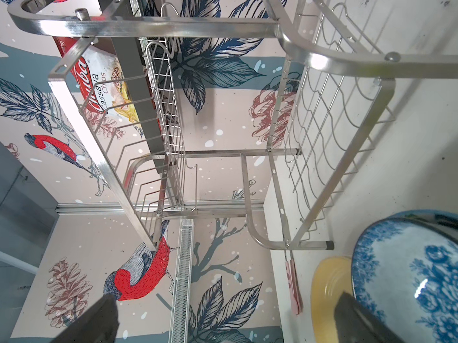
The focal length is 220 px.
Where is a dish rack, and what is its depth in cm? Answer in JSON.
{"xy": [318, 136], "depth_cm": 45.6}
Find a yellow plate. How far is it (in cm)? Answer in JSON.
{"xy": [333, 276], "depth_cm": 32.7}
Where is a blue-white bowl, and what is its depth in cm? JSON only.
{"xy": [433, 292], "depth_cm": 16.0}
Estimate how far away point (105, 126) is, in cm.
70.3
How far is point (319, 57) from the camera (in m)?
0.17
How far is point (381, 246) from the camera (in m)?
0.17
